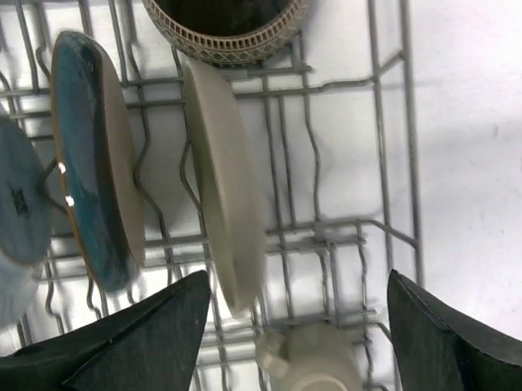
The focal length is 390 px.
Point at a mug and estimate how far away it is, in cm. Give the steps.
Location: (309, 362)
Endpoints: (274, 385), (357, 366)
Size in the image = sqrt((357 - 274)**2 + (385 - 366)**2) = 85 px
Real size ~ 5.8 cm
Depth = focal length * real size / size in the image = 390 * 5.8 / 85 = 26.6 cm
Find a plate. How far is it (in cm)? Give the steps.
Location: (90, 117)
Endpoints: (74, 32), (119, 289)
Size in the image = sqrt((119 - 74)**2 + (289 - 32)**2) = 261 px
Real size ~ 11.8 cm
Depth = focal length * real size / size in the image = 390 * 11.8 / 261 = 17.6 cm
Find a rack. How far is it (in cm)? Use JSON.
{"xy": [334, 249], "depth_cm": 30.4}
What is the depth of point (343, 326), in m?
0.315
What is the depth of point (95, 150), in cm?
16.3
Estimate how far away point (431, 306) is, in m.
0.106
